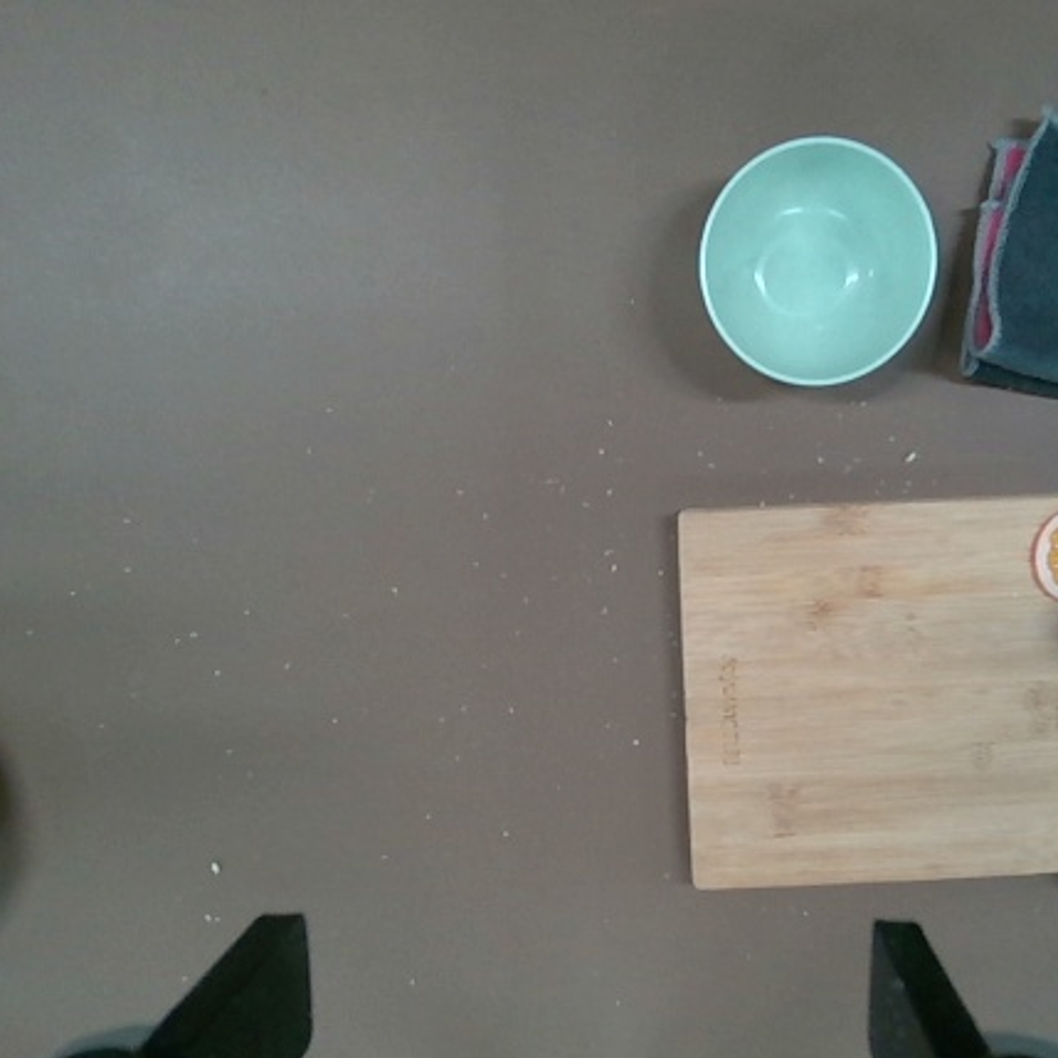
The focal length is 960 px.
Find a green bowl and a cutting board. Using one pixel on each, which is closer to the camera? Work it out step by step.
Green bowl: pixel (817, 245), depth ≈ 51.1 cm
Cutting board: pixel (879, 713), depth ≈ 57.3 cm
Depths: 51.1 < 57.3
Closer: green bowl
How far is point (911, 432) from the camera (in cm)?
55.1
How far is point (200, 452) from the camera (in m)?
0.554
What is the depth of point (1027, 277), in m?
0.508
